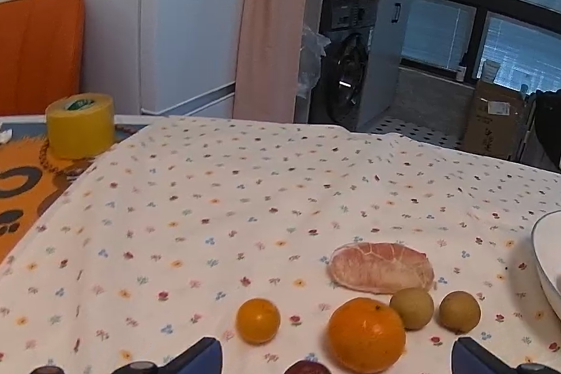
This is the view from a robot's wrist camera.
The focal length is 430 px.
Side to side, the width of the orange @ (366, 336) is about 4 centimetres.
The image puts the orange @ (366, 336) at a depth of 22 centimetres.
